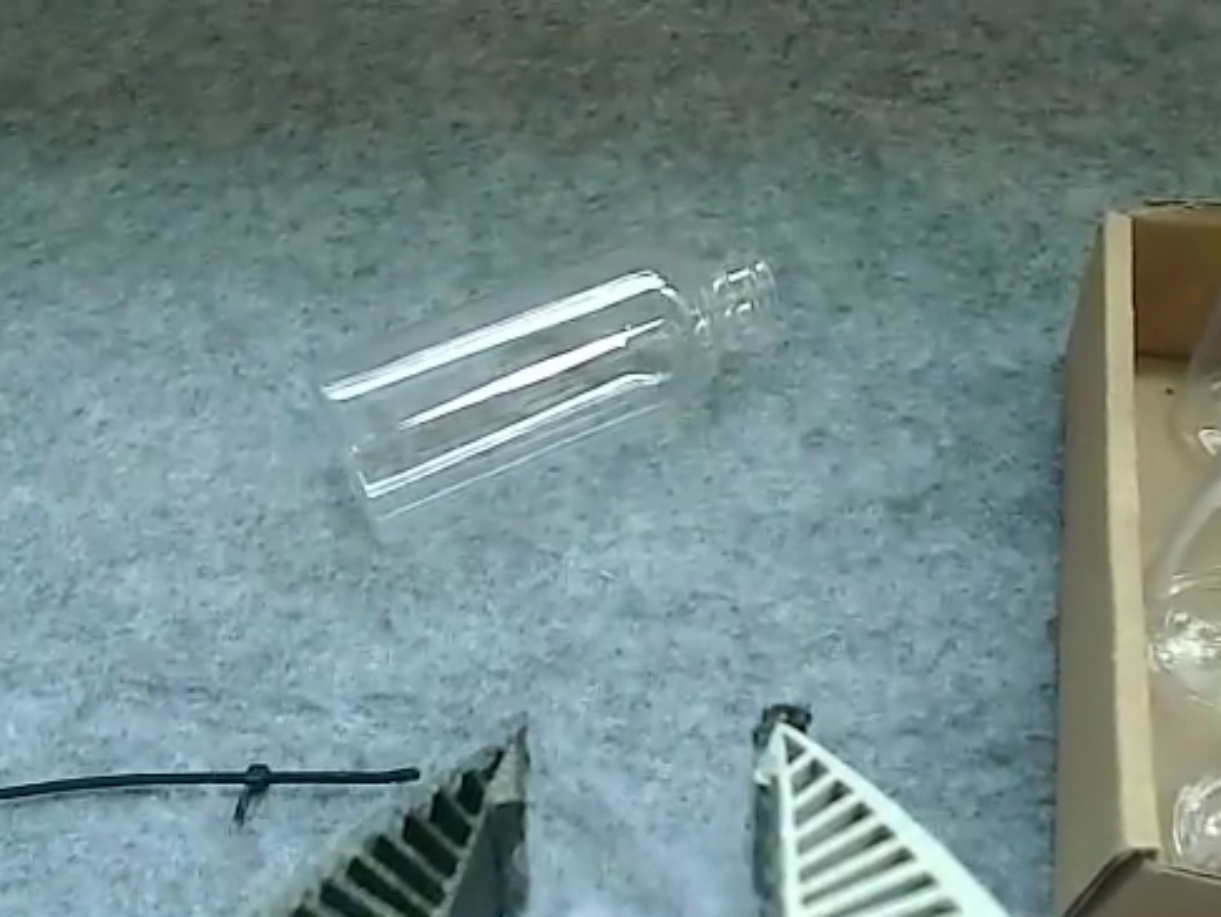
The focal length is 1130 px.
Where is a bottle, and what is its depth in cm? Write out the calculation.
Location: (478, 390)
Endpoints: (344, 454), (768, 264)
Apparent span = √((768 − 344)² + (454 − 264)²) = 465 px
True span ≈ 12.4 cm
Distance from the camera = focal length × true span / apparent span = 1130 × 12.4 / 465 = 30.1 cm
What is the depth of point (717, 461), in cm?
27.1
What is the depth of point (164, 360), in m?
0.309
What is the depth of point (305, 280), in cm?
32.1
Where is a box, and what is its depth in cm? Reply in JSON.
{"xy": [1159, 270], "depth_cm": 25.5}
